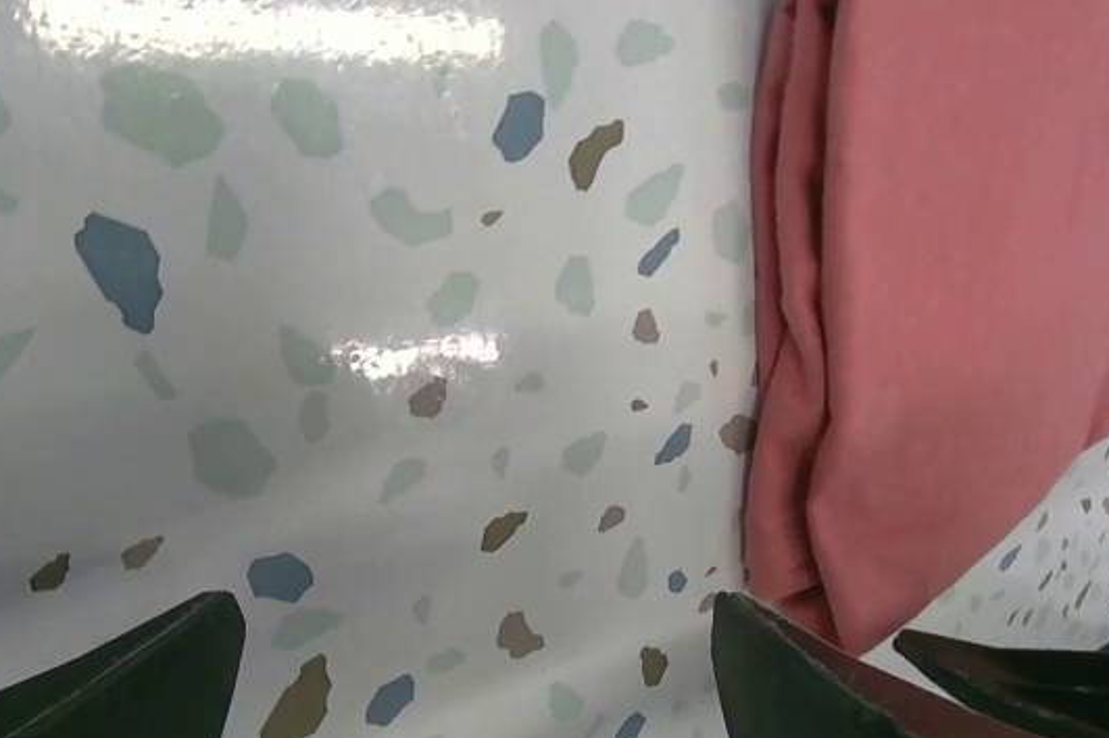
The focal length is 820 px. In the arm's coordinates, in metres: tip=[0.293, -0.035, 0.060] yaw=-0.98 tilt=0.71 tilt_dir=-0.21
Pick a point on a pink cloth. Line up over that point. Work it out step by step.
Pink cloth: at (966, 121)
Where the gripper would land: (360, 508)
Error right in the picture ≈ 0.184 m
Error up in the picture ≈ 0.088 m
Picture right, in the arm's axes = (cos(yaw), sin(yaw)) = (cos(-0.98), sin(-0.98)) = (0.557, -0.830)
Picture up, in the arm's axes = (-sin(yaw), cos(yaw)) = (0.830, 0.557)
Move = error right × picture right + error up × picture up = 0.184 × (0.557, -0.830) + 0.088 × (0.830, 0.557) = (0.176, -0.104) m
Goal = tip + move = (0.293, -0.035) + (0.176, -0.104) = (0.469, -0.139) m
Length of the move = √(0.176² + (-0.104)²) = 0.204 m
Lined up to begin with (within 0.02 m)? 0.204 ≥ 0.02, so no
